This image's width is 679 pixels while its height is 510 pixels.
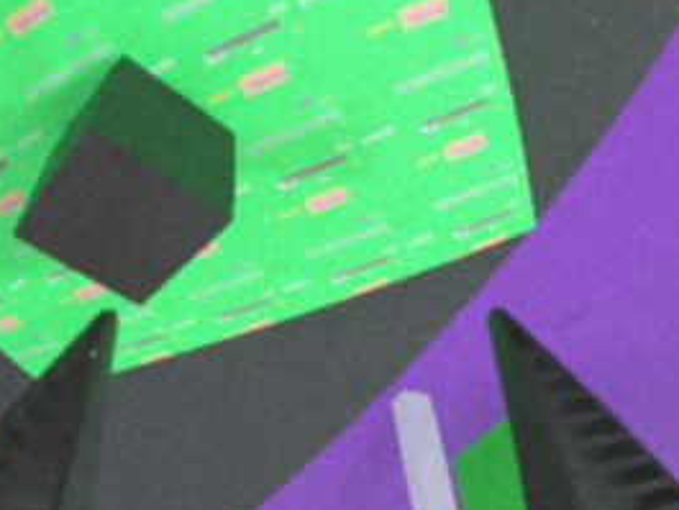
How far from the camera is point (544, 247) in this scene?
124.1 centimetres

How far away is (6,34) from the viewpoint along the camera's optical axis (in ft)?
0.450

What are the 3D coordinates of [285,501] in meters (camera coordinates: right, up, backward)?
(-0.193, -0.993, -2.071)

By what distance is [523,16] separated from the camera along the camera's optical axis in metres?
0.206

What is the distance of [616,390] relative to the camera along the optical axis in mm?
1839

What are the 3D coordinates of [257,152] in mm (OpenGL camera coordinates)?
(-27, 34, -182)

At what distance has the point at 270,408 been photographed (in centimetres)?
37.8

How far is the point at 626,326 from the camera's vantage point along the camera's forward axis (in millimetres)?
1549

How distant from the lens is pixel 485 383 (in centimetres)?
161.8

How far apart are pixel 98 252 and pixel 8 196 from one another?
0.221ft

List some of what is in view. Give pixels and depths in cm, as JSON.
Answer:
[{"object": "cube", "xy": [134, 185], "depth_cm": 13.1}, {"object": "box", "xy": [237, 1], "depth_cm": 14.5}]

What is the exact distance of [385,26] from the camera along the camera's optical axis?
158 millimetres
